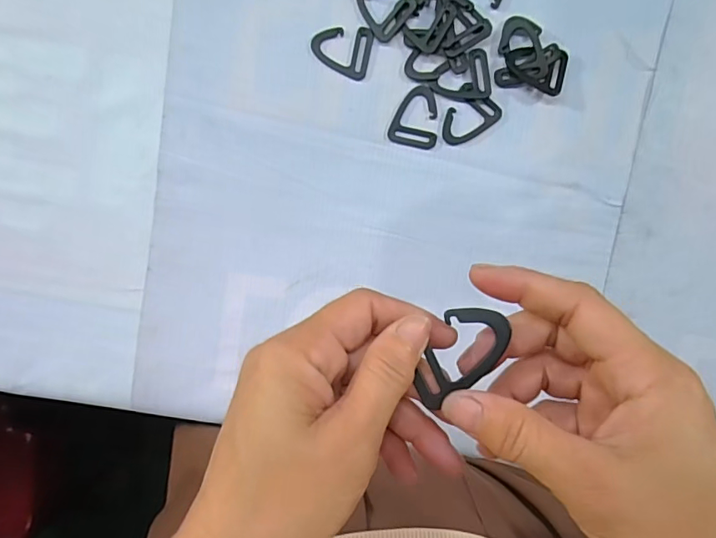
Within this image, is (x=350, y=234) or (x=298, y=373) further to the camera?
(x=350, y=234)

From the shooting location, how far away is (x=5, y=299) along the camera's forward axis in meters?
0.409

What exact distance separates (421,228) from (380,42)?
14.1 centimetres

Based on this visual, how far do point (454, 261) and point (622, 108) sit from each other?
0.164 meters

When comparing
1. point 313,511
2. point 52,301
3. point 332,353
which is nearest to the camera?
point 313,511

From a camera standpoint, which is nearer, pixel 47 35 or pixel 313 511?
pixel 313 511

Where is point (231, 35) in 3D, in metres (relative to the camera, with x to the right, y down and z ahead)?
(-0.095, -0.175, 0.374)

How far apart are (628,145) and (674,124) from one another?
0.035 m

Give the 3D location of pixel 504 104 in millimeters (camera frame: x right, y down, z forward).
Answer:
(108, -121, 368)

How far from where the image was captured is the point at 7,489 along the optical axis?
835 mm

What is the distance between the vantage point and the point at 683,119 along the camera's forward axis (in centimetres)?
36.2

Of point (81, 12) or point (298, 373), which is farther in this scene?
point (81, 12)

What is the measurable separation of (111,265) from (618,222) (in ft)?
1.298

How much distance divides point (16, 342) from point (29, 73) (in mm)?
215

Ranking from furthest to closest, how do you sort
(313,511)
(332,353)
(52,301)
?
(52,301)
(332,353)
(313,511)

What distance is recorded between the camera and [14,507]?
0.831 m

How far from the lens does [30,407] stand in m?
0.808

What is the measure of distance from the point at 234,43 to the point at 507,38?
202 mm

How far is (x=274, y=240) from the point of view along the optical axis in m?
0.389

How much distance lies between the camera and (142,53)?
378 millimetres

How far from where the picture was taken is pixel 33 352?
413mm

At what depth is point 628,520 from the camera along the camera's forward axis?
5.97 inches

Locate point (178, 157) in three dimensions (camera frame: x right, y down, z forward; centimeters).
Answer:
(-14.0, -8.6, 38.6)
